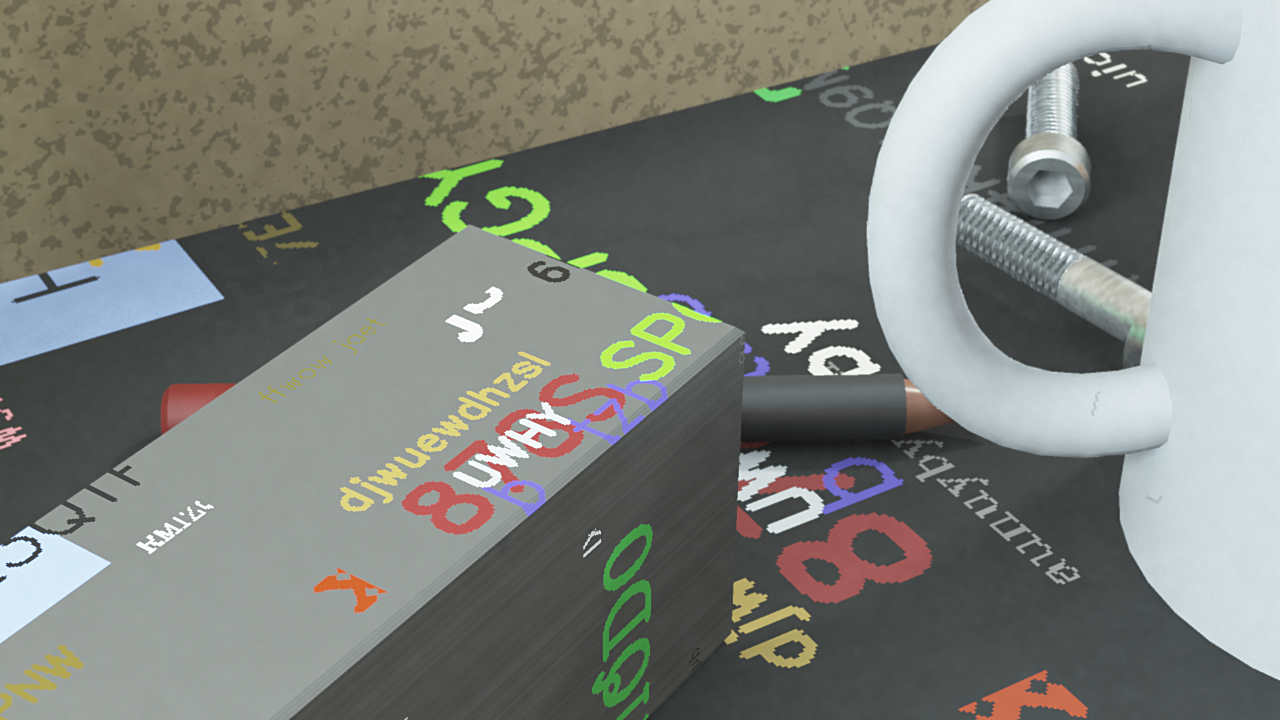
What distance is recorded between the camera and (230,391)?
0.238 meters

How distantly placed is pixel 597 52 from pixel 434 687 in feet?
0.554

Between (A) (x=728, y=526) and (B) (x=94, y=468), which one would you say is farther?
(B) (x=94, y=468)

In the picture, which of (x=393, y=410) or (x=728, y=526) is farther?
(x=728, y=526)

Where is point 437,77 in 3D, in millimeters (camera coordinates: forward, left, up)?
(354, 31, 43)

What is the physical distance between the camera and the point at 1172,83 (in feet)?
1.283

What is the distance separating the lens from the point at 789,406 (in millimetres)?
301

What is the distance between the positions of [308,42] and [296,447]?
0.124 meters

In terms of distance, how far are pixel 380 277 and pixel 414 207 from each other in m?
0.020

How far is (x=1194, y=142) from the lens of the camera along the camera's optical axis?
25.8cm

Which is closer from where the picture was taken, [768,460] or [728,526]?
[728,526]

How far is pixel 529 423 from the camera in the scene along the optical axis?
0.234 metres

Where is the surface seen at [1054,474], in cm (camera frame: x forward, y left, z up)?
(30.1, -5.4, -1.5)

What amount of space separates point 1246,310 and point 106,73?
0.536 ft

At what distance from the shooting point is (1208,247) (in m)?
0.256

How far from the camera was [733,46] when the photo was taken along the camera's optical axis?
0.380m

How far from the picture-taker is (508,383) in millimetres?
239
